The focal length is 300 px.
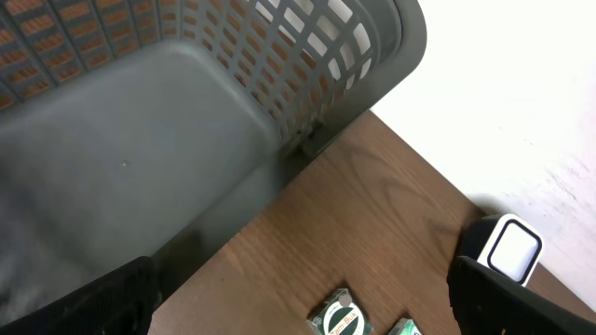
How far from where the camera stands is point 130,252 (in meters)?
0.325

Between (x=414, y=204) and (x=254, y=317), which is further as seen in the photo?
(x=414, y=204)

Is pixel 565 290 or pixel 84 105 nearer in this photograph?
pixel 84 105

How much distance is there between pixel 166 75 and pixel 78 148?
0.137 metres

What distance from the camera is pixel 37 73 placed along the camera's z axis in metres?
0.294

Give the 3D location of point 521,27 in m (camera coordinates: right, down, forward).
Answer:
(0.248, -0.158, 0.336)

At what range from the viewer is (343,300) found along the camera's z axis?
1.292ft

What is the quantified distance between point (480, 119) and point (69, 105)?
536mm

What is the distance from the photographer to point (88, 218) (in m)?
0.319

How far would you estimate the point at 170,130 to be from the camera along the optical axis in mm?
376

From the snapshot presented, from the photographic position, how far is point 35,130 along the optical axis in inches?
12.53

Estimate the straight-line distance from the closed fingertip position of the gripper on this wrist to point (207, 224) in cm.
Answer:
5.4

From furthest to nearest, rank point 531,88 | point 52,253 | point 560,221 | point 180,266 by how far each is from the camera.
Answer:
point 560,221
point 531,88
point 52,253
point 180,266

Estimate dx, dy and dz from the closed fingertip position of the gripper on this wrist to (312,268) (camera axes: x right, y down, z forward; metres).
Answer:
(0.018, 0.106, 0.324)

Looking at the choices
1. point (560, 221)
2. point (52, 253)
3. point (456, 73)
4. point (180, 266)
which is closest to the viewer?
point (180, 266)

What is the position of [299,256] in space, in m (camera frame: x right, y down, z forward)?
(-0.001, 0.122, 0.419)

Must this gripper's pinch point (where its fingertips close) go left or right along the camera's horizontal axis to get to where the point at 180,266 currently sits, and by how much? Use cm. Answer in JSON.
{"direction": "left", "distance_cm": 4.7}

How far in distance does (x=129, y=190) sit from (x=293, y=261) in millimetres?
223

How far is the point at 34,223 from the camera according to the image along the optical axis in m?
0.301

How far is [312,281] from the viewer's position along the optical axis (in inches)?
16.27

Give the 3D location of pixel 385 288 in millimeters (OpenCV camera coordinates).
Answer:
(125, 178, 444)

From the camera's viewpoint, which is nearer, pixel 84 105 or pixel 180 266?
pixel 180 266

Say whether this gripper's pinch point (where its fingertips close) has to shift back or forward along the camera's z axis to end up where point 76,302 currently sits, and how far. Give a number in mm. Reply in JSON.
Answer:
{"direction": "back", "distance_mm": 28}

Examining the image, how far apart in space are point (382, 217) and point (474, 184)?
191mm

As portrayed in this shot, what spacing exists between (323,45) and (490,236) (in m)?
0.375

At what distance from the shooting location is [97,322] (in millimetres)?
72

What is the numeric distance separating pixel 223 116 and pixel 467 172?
41.8 cm
